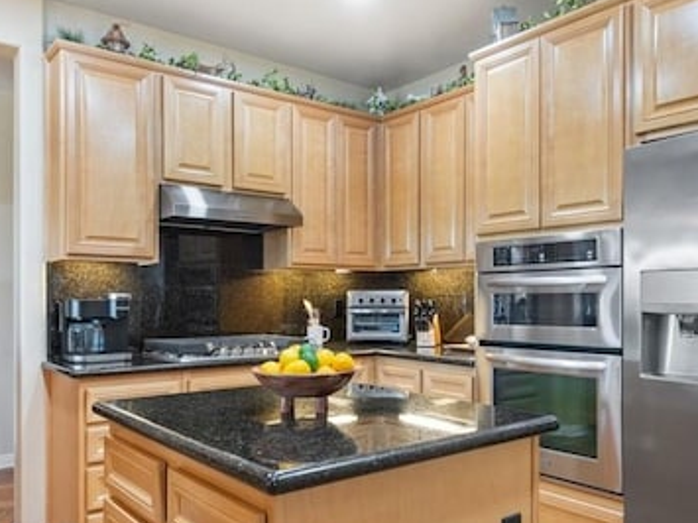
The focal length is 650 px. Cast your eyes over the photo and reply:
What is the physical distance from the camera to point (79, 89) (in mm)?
3323

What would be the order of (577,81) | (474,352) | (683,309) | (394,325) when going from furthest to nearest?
(394,325)
(474,352)
(577,81)
(683,309)

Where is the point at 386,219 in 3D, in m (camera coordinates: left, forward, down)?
(-0.26, 4.41, -0.28)

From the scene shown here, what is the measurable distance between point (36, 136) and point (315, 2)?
1606 millimetres

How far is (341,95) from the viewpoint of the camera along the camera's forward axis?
489 cm

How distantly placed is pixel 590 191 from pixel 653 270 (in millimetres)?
515

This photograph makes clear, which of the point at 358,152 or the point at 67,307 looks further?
the point at 358,152

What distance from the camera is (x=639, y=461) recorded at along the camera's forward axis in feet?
7.85

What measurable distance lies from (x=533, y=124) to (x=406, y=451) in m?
2.16

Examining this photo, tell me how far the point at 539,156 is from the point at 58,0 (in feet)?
8.74

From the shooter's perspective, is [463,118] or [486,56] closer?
[486,56]

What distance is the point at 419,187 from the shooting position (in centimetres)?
420

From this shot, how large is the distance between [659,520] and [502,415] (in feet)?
3.80

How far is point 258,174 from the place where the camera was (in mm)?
3919

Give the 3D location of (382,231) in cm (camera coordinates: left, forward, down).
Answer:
(-23, 444, -20)

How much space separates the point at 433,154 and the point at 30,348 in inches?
100

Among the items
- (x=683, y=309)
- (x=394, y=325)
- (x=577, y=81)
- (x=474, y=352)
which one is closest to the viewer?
(x=683, y=309)

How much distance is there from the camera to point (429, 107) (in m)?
4.14

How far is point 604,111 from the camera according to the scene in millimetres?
2738

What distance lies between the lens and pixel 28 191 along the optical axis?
3.39 metres

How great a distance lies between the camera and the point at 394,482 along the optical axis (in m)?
1.33

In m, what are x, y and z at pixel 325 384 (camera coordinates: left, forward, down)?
(0.06, 1.59, 0.31)
